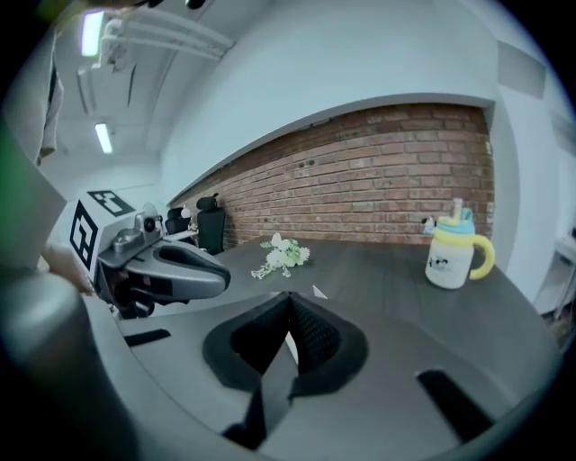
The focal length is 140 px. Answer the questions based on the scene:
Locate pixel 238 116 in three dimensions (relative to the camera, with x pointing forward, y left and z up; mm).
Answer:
(842, 399, 877)

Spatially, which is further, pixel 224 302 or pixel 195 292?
pixel 224 302

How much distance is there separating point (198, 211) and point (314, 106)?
6.889 ft

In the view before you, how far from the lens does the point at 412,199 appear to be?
52.7 centimetres

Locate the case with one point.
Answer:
(319, 293)

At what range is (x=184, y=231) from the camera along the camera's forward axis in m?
1.750

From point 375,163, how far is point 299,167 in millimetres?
454

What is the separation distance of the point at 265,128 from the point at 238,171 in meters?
0.529

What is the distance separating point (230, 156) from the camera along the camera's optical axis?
101.4 centimetres

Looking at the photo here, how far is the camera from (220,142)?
1026 millimetres

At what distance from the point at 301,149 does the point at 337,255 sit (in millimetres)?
677

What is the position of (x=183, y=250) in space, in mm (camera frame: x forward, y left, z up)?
(145, 134, -27)

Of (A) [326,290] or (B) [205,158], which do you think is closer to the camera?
(A) [326,290]

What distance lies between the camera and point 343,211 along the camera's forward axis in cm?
74.8

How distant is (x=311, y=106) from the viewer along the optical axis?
0.557 meters

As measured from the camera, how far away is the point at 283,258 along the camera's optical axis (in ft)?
1.532

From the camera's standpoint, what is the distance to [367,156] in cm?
59.9

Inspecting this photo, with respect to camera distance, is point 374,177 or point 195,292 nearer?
point 195,292
